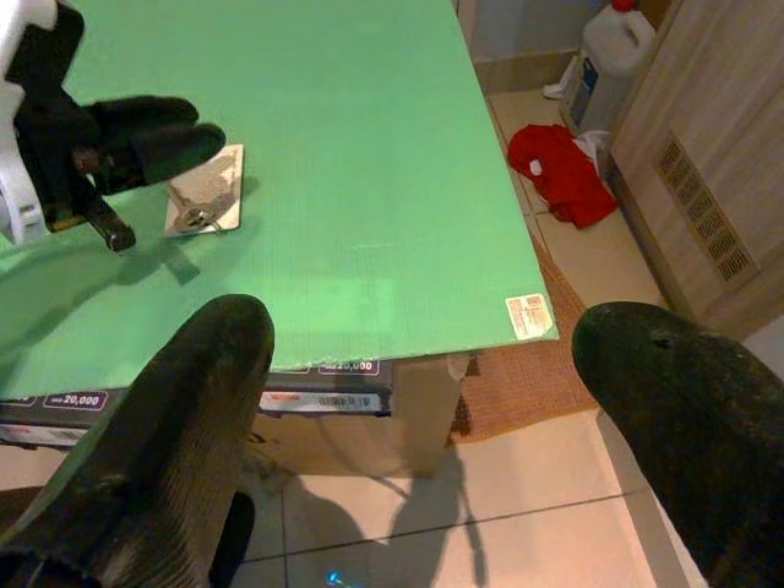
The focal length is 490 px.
Q1. Is the red cloth at (578, 199)'s width under 20 centimeters?
A1. yes

Q2. camera to the white tag at (532, 321) distance pls
Report lengths in cm. Just the number.
A2. 29

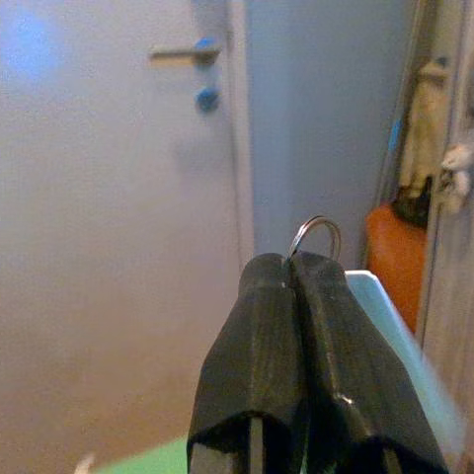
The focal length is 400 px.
Q3. camera to the small white plush toy at (456, 163) distance pls
Report lengths in cm. Just the number.
A3. 66

